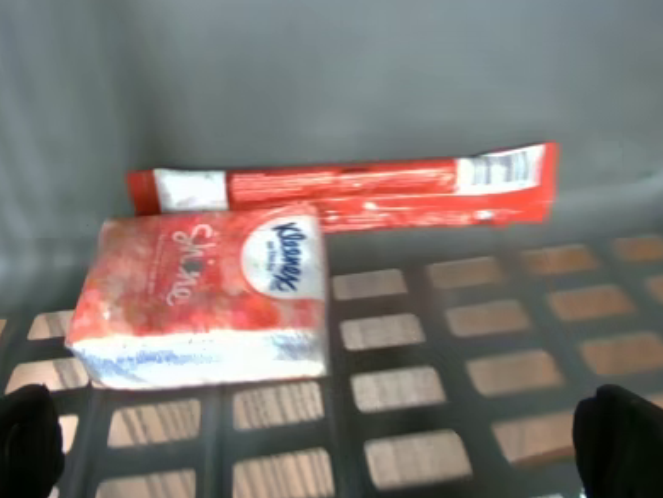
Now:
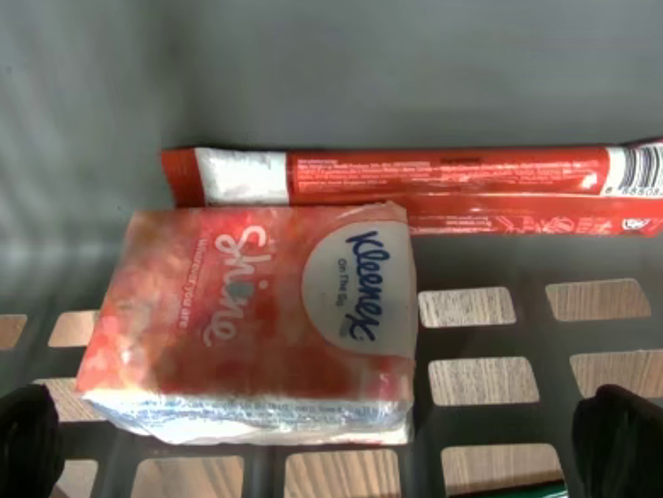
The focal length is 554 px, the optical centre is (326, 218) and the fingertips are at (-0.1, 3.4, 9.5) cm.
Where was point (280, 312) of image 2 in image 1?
[224, 278]
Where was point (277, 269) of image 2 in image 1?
[221, 251]
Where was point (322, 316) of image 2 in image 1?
[256, 278]
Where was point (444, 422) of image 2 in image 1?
[354, 361]
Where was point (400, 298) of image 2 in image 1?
[314, 263]
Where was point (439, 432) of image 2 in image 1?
[351, 368]
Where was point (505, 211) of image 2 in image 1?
[391, 209]
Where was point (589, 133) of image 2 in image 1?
[447, 149]
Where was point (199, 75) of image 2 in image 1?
[157, 114]
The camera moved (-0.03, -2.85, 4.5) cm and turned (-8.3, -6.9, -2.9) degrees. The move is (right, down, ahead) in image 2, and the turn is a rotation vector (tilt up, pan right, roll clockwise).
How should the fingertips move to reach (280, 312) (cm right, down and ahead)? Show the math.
Same point in image 1: (224, 278)
Lens distortion: small
With the camera's turn undone = (224, 278) rotated by (8.3, 6.9, 2.9) degrees = (291, 194)
Disparity in y = 194 - 312 = -118 px
Pixels from centre = 194 - 218 = -24 px
Depth = (focal length × move down - pixels from centre × move ahead) / disparity = (554 × (-2.85) - (-24) × 4.5) / (-118) = (-1578.9 - (-108)) / (-118) = -1470.9 / (-118) = 12.5 cm
Right of the camera = (x - centre x) × depth / focal length = (280 - 326) × 12.5 / 554 = -1.0 cm
Down from the camera = (y - centre y) × depth / focal length = (312 - 218) × 12.5 / 554 = 2.1 cm
From the fingertips = (right, down, depth) - fingertips = (-1.0, 2.1, 12.5) - (-0.1, 3.4, 9.5) = (-0.9, -1.3, 3.0) cm
Is that point where the fingertips would close? no
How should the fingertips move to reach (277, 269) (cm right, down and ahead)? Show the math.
Same point in image 1: (221, 251)
Lens distortion: small
With the camera's turn undone = (221, 251) rotated by (8.3, 6.9, 2.9) degrees = (289, 167)
Disparity in y = 167 - 269 = -102 px
Pixels from centre = 167 - 218 = -51 px
Depth = (focal length × move down - pixels from centre × move ahead) / disparity = (554 × (-2.85) - (-51) × 4.5) / (-102) = (-1578.9 - (-229.5)) / (-102) = -1349.4 / (-102) = 13.2 cm
Right of the camera = (x - centre x) × depth / focal length = (277 - 326) × 13.2 / 554 = -1.2 cm
Down from the camera = (y - centre y) × depth / focal length = (269 - 218) × 13.2 / 554 = 1.2 cm
From the fingertips = (right, down, depth) - fingertips = (-1.2, 1.2, 13.2) - (-0.1, 3.4, 9.5) = (-1.1, -2.2, 3.7) cm
Is that point where the fingertips would close? no
